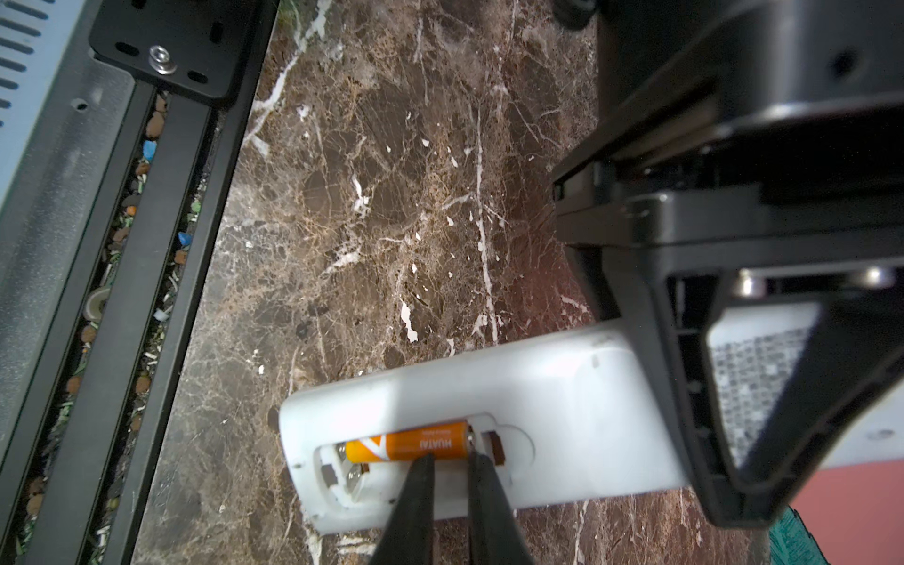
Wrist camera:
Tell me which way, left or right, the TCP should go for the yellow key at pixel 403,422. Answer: no yellow key in this image
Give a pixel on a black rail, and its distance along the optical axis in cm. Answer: 136,290, 19 cm
